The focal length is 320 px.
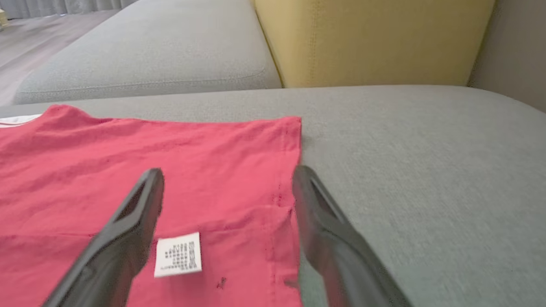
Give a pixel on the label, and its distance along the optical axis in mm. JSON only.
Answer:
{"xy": [177, 255], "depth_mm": 176}

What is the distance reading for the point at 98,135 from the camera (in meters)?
0.302

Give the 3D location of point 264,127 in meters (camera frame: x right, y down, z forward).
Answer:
(-0.009, -0.025, 0.311)

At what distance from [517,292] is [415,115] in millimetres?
213

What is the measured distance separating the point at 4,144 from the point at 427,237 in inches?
14.58

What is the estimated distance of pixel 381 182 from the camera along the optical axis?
271 millimetres

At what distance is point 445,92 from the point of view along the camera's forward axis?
1.516 feet

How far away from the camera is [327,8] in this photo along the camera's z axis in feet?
1.689

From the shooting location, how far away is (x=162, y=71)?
600mm

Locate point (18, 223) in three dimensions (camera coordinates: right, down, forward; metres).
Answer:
(-0.188, 0.052, 0.210)

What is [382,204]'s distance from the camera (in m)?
0.250

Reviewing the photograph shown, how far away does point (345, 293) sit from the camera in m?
0.072

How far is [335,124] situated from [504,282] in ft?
0.635

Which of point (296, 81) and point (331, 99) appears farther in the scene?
point (296, 81)

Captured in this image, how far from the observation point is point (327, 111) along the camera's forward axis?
0.378 meters

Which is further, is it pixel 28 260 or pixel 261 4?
pixel 261 4

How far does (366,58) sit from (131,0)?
3.663 m

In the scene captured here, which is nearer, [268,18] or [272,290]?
[272,290]
